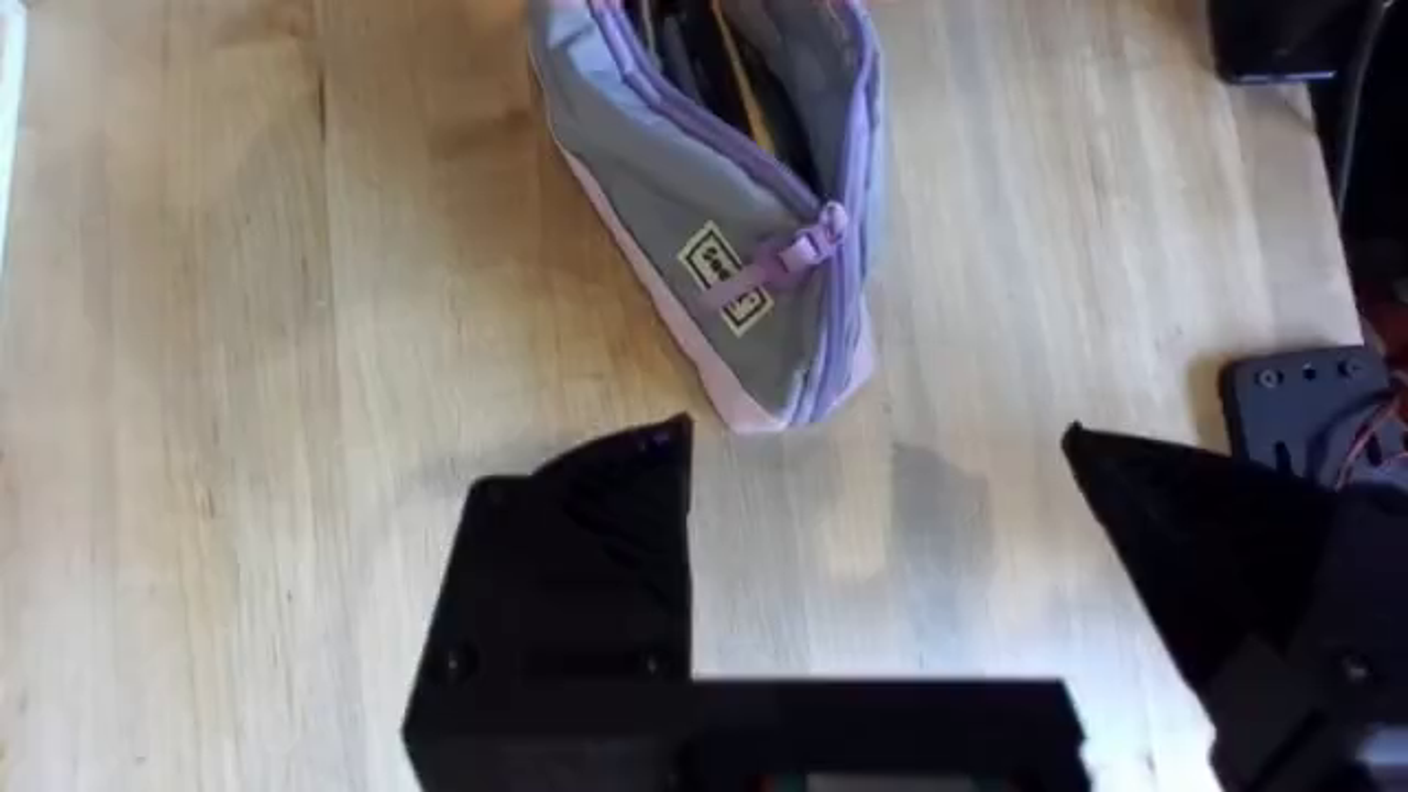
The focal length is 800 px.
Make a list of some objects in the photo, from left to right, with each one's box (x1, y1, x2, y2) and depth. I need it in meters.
- gray pencil case: [528, 0, 882, 431], 0.289 m
- black plastic bracket: [1221, 345, 1408, 486], 0.349 m

